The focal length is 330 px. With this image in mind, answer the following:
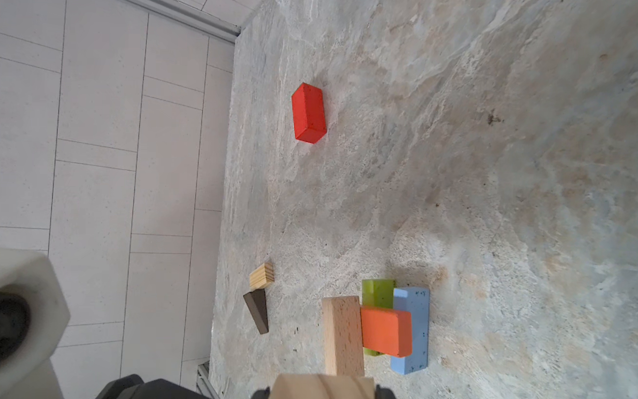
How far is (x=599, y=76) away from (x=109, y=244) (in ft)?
2.54

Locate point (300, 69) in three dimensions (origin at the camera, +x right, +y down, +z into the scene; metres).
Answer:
(-0.027, -0.172, 0.485)

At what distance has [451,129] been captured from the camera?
26.4 centimetres

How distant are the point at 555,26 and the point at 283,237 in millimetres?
370

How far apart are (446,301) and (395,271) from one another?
0.06m

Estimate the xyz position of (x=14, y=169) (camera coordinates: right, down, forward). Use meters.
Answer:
(-0.538, -0.049, 0.593)

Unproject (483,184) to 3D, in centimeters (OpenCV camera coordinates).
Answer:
(12.0, -0.9, 23.6)

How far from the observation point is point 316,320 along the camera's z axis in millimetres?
389

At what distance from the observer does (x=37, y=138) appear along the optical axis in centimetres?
61.0

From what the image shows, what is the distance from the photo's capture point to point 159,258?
0.72m

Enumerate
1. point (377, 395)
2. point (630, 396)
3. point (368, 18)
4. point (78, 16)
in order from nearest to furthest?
point (377, 395) < point (630, 396) < point (368, 18) < point (78, 16)

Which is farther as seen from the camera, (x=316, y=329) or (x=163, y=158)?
(x=163, y=158)

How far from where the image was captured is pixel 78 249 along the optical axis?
64.0 centimetres

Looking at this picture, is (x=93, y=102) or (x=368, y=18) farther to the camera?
(x=93, y=102)

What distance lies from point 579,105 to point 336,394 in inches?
8.31

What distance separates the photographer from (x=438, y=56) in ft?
0.93

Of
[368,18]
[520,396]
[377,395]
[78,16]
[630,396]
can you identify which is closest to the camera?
[377,395]

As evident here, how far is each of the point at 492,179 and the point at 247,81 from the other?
543 millimetres

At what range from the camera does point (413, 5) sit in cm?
31.3

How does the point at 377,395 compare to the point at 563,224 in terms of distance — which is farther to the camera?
the point at 563,224

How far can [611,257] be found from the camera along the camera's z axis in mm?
171

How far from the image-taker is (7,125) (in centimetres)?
58.9

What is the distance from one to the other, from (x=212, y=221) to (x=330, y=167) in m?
0.47
